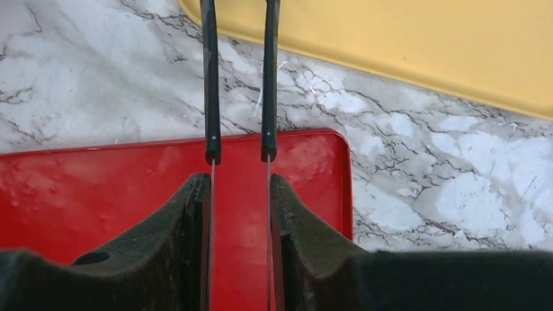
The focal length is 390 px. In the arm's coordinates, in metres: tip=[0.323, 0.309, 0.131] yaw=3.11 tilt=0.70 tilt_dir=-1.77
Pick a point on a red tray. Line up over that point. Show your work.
Red tray: pixel (49, 201)
Going straight down, the gripper lands at: (223, 130)
Gap right in the image ≈ -0.114 m
Gap up in the image ≈ -0.043 m
Image right, in the arm's axes = (cos(yaw), sin(yaw)) = (cos(3.11), sin(3.11)) = (-1.000, 0.032)
Image up, in the arm's axes = (-sin(yaw), cos(yaw)) = (-0.032, -1.000)
Move = gap right × image right + gap up × image up = -0.114 × (-1.000, 0.032) + (-0.043) × (-0.032, -1.000) = (0.115, 0.039) m
Target = tip + move = (0.323, 0.309) + (0.115, 0.039) = (0.438, 0.348) m
Distance to move = √(0.115² + 0.039²) = 0.121 m
Lined up before moving (within 0.02 m)? 0.121 ≥ 0.02, so no
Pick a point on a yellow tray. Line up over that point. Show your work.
Yellow tray: pixel (508, 44)
Going straight down, the gripper lands at: (223, 130)
Gap right in the image ≈ 0.198 m
Gap up in the image ≈ 0.056 m
Image right, in the arm's axes = (cos(yaw), sin(yaw)) = (cos(3.11), sin(3.11)) = (-1.000, 0.032)
Image up, in the arm's axes = (-sin(yaw), cos(yaw)) = (-0.032, -1.000)
Move = gap right × image right + gap up × image up = 0.198 × (-1.000, 0.032) + 0.056 × (-0.032, -1.000) = (-0.200, -0.050) m
Target = tip + move = (0.323, 0.309) + (-0.200, -0.050) = (0.123, 0.259) m
Distance to move = √((-0.200)² + (-0.050)²) = 0.206 m
Lined up before moving (within 0.02 m)? 0.206 ≥ 0.02, so no
